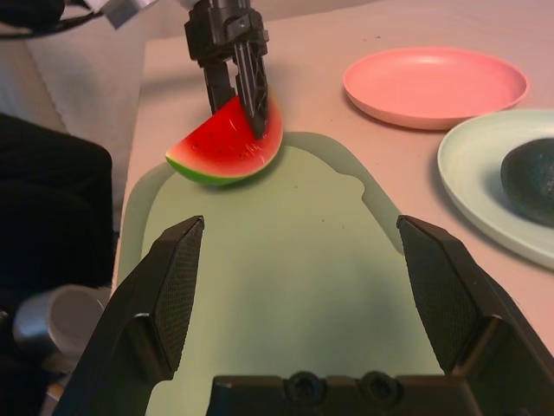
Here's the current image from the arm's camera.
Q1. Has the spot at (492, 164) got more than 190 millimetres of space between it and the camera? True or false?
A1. True

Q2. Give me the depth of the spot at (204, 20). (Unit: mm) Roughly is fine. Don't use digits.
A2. Two hundred ninety-six millimetres

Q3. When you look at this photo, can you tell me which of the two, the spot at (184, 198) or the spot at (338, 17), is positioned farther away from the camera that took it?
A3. The spot at (338, 17)

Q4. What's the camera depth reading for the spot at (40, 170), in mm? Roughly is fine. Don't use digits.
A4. Six hundred sixty-seven millimetres

